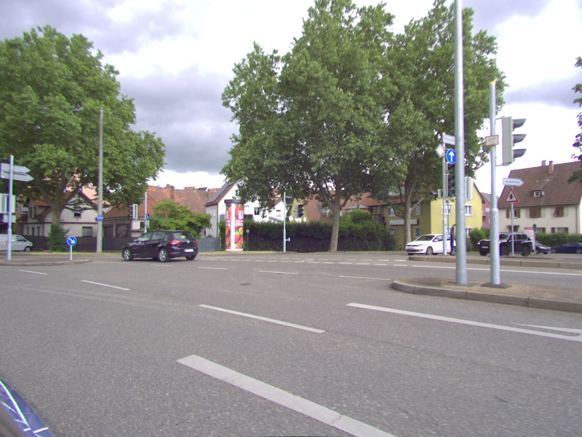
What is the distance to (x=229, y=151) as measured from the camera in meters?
29.8

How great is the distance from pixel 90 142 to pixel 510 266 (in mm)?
34191

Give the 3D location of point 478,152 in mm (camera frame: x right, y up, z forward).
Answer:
(14403, 4944, 27551)

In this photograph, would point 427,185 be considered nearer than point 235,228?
No

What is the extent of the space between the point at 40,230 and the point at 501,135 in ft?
177

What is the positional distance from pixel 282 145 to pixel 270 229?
1428cm

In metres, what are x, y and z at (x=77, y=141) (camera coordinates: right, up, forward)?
(-17.00, 5.96, 29.28)

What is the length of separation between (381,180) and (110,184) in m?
26.6

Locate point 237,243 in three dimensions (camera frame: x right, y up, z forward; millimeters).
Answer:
(-4043, -1875, 27645)

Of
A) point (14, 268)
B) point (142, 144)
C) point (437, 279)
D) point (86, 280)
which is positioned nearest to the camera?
point (437, 279)

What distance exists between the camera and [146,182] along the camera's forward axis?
34.7m

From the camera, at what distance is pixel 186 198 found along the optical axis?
67683 mm

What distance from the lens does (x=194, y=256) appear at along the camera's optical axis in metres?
16.1

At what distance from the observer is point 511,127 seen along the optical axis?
691 cm

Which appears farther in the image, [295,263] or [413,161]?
[413,161]

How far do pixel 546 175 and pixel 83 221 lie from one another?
6775 cm

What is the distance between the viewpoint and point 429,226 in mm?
43572

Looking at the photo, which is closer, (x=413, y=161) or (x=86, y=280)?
(x=86, y=280)

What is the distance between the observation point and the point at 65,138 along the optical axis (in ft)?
97.7

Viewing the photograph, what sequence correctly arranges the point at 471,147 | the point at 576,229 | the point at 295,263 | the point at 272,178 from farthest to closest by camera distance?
the point at 576,229, the point at 272,178, the point at 471,147, the point at 295,263

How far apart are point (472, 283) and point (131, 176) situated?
109 ft

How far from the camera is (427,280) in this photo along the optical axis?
26.1 ft

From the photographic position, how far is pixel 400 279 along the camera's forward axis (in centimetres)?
909
